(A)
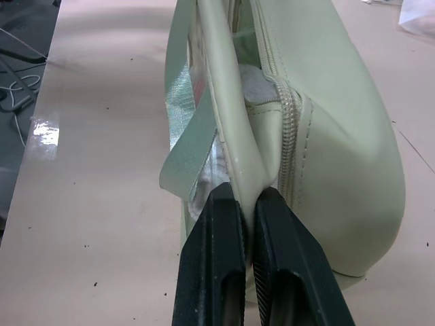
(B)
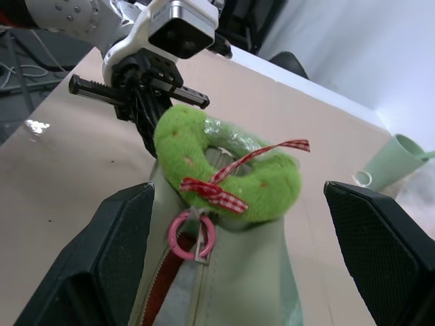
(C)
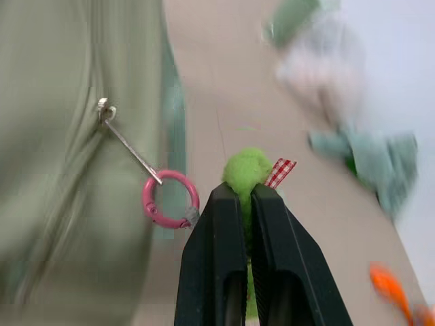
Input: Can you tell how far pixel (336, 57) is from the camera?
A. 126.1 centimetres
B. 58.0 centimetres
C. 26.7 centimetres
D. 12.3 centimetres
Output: B
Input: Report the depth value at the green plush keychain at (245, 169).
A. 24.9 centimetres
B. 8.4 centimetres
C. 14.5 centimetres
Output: B
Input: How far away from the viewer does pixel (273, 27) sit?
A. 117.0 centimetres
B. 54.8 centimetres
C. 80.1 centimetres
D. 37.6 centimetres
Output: B
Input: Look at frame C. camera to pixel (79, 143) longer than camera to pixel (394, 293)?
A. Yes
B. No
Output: B
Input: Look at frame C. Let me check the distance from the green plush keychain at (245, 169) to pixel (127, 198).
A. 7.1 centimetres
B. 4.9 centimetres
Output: B
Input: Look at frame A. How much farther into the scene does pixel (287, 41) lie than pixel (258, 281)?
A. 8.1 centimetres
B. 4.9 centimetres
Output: B
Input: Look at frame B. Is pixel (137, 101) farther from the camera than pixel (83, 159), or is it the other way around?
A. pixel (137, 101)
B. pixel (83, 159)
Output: B
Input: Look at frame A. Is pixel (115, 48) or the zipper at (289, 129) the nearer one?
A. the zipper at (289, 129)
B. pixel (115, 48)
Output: A
